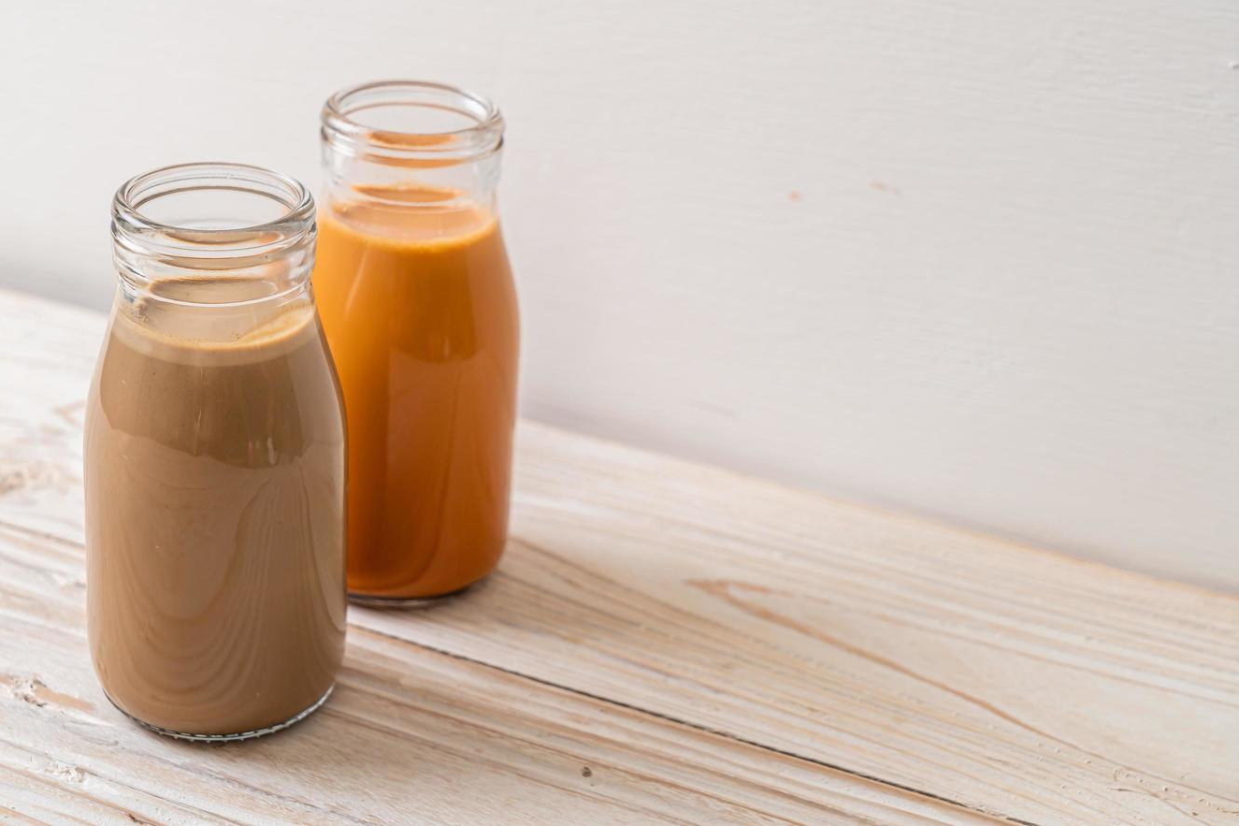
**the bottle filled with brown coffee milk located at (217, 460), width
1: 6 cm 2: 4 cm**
1

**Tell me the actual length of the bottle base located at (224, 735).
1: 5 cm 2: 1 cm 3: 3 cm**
1

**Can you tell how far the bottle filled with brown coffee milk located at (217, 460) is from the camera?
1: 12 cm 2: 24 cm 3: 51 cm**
3

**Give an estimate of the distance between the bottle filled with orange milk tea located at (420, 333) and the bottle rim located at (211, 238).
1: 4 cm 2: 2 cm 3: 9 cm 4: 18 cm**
3

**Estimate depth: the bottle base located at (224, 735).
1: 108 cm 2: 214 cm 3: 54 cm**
3

